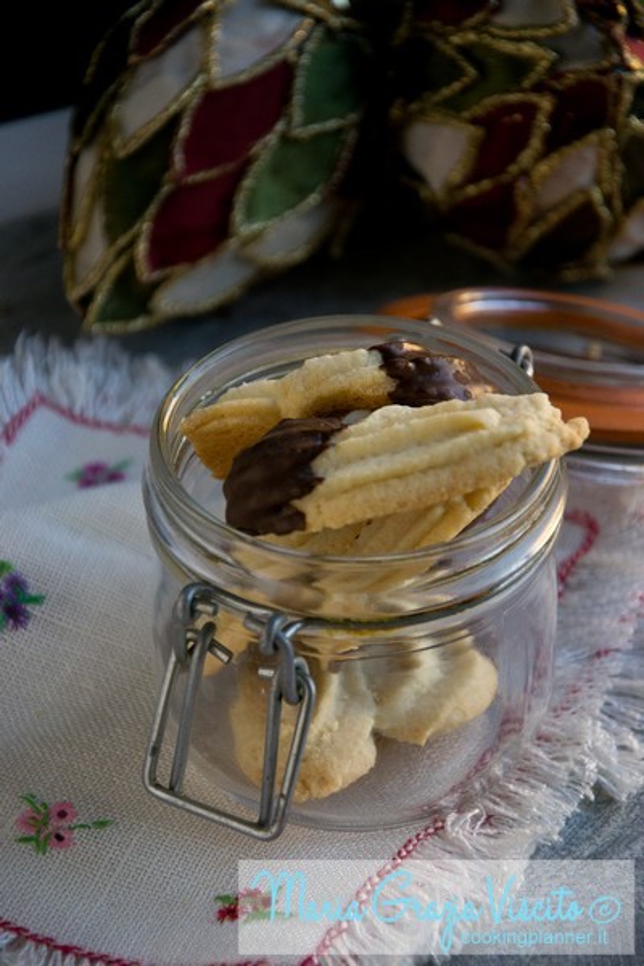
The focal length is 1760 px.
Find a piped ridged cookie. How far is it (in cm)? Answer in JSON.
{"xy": [392, 461], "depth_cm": 35.8}
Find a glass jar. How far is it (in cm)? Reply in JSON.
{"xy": [342, 630], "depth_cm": 36.8}
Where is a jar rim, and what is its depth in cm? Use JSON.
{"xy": [282, 553], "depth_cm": 35.8}
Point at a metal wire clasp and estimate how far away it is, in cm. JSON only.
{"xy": [282, 688], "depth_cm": 36.3}
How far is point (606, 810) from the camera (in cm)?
41.5
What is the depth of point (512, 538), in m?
0.377
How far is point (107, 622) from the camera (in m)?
0.450
